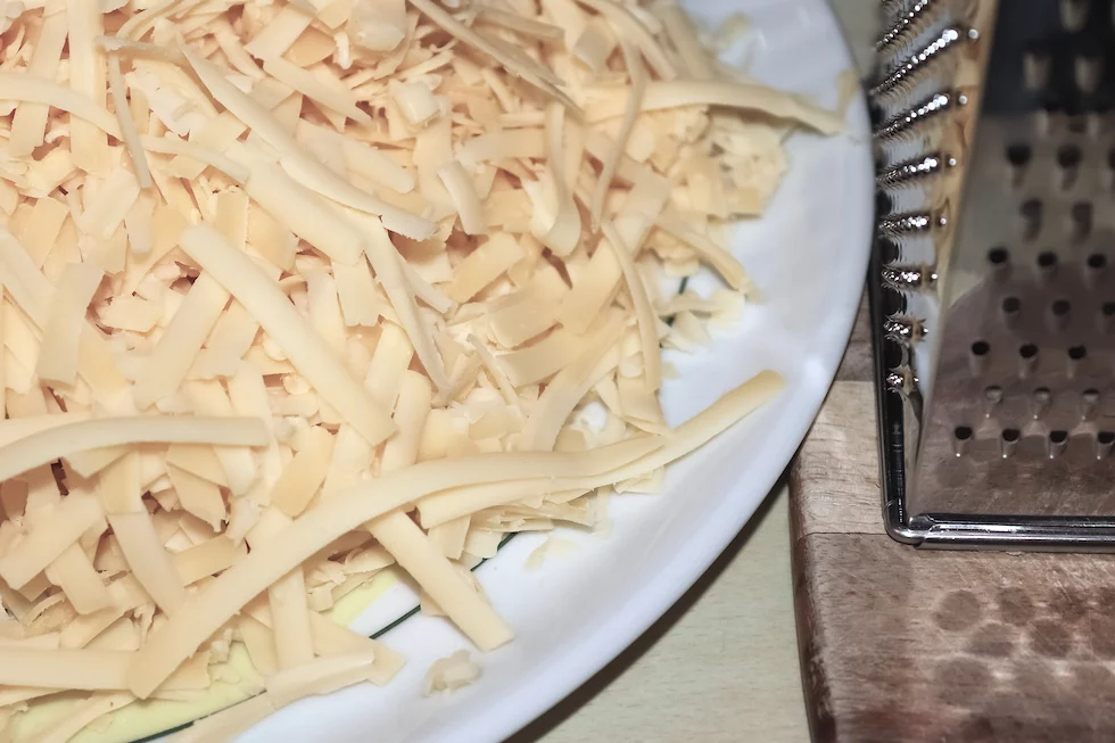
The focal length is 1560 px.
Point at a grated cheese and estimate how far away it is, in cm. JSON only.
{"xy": [66, 323], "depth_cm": 22.6}
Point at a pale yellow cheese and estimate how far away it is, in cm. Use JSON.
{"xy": [287, 331], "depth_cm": 23.1}
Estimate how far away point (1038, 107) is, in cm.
20.1
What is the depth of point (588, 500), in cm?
24.2
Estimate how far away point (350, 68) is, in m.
0.26
